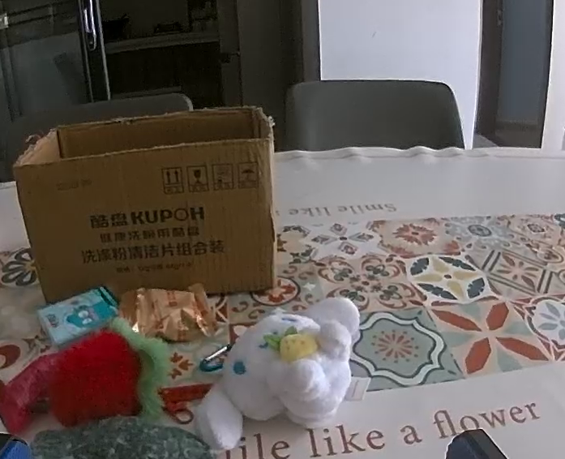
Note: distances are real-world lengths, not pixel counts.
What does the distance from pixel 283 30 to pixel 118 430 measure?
1740 millimetres

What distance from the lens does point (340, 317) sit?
0.37m

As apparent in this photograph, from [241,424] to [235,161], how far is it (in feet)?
0.70

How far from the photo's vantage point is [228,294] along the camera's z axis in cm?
48.4

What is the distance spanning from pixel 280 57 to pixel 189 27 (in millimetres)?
1849

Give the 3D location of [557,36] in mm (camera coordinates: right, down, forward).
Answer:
(1716, -1238, 2617)

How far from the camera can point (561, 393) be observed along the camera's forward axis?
34.7cm

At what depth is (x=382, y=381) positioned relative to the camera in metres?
0.37

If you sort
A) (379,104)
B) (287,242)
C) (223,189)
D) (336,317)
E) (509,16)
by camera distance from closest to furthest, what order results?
1. (336,317)
2. (223,189)
3. (287,242)
4. (379,104)
5. (509,16)

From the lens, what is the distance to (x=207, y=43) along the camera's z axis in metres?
3.35

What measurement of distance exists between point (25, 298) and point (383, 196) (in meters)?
0.49

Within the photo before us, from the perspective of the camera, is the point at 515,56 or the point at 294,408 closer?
the point at 294,408

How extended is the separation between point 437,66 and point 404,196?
1.18 m

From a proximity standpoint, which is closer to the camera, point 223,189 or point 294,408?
point 294,408

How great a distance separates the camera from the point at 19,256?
22.41 inches

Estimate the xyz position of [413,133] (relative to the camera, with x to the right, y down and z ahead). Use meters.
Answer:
(0.266, -0.197, 0.979)

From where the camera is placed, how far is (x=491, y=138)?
12.296 ft

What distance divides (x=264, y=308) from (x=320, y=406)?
16.9 cm

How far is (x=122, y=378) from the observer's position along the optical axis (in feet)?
1.03

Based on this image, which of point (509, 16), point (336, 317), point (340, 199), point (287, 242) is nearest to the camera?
point (336, 317)

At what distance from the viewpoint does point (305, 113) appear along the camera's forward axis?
3.091 ft

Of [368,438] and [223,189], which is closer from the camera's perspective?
[368,438]

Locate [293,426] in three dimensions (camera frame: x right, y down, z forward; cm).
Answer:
(0.9, 13.7, 33.1)
